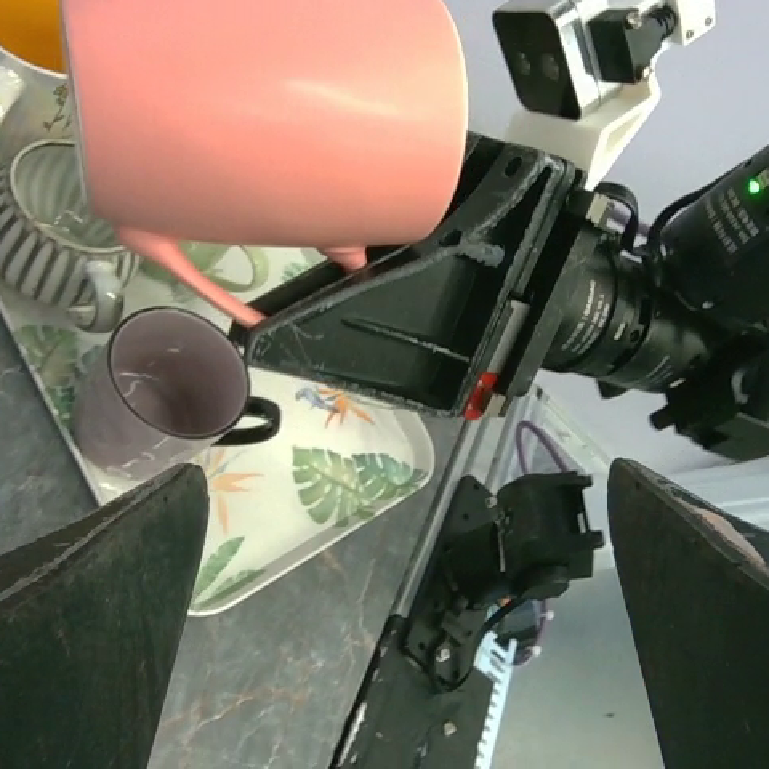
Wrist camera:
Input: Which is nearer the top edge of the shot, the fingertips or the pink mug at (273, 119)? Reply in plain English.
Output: The pink mug at (273, 119) is nearer the top of the shot than the fingertips.
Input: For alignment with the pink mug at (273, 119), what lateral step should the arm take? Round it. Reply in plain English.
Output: The arm's lateral step to align the jaws with the pink mug at (273, 119) is 3 cm to the left.
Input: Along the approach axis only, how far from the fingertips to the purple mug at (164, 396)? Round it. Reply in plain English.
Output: Moving straight along its axis, the tool tip reaches the level of the purple mug at (164, 396) after 22 cm.
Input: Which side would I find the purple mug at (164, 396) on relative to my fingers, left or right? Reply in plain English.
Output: From the hand's current position, the purple mug at (164, 396) is to the left.
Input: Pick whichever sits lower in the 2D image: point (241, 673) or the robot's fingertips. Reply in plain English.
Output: Point (241, 673) is lower in the 2D image.
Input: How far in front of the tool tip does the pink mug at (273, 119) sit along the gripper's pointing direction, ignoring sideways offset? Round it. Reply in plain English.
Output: The fingertips would draw even with the pink mug at (273, 119) after a forward move of 9 cm.
